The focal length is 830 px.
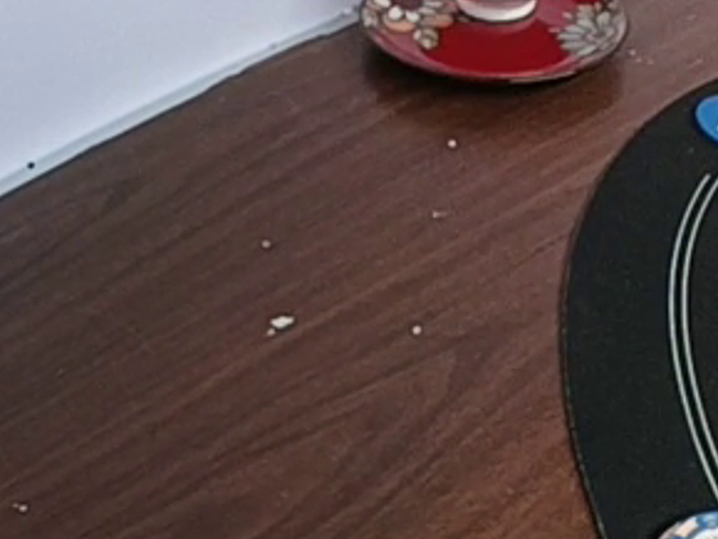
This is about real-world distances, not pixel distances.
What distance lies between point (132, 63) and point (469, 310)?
0.26 m

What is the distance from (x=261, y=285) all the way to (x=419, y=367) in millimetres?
80

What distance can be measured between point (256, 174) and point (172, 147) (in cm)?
5.6

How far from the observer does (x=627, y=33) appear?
48.6 centimetres

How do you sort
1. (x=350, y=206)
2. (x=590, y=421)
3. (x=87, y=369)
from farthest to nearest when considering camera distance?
(x=350, y=206) → (x=87, y=369) → (x=590, y=421)

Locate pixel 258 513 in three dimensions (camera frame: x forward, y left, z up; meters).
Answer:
(0.276, 0.033, -0.084)

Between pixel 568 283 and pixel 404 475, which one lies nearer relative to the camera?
pixel 404 475

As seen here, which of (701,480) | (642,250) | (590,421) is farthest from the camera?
(642,250)

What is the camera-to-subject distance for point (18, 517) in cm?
27.6

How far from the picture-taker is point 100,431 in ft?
0.99

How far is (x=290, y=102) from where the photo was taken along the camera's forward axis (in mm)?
452

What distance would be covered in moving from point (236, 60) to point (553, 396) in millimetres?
298

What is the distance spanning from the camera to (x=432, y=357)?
0.32 metres

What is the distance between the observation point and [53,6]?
1.353 ft

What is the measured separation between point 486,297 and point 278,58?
0.734 feet

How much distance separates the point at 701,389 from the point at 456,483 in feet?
0.33

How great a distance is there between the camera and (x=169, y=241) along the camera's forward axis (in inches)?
14.88

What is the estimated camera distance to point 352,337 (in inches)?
12.97

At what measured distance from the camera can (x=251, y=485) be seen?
0.28m

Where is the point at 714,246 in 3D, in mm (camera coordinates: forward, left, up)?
(350, -159, 11)

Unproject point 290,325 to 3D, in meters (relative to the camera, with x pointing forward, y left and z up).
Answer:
(0.337, 0.028, -0.023)

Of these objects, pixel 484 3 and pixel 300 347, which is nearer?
pixel 300 347

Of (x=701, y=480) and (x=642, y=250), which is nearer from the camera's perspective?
(x=701, y=480)
